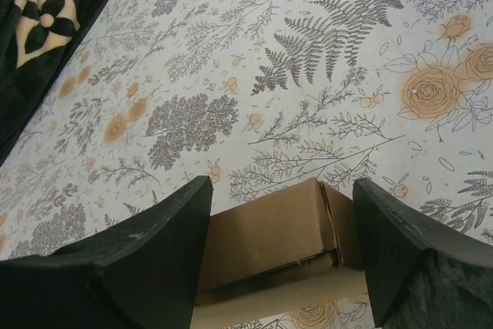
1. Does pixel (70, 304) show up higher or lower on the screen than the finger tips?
Pixel (70, 304) is lower in the image.
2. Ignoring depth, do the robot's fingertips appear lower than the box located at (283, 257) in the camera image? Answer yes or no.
No.
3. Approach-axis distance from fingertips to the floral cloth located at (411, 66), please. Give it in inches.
Only counting the approach direction, the floral cloth located at (411, 66) is forward of the fingertip plane by 5.5 inches.
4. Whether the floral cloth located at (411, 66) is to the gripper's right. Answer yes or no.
yes
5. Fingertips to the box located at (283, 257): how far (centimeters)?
The Euclidean distance from the gripper fingertips to the box located at (283, 257) is 3.4 centimeters.
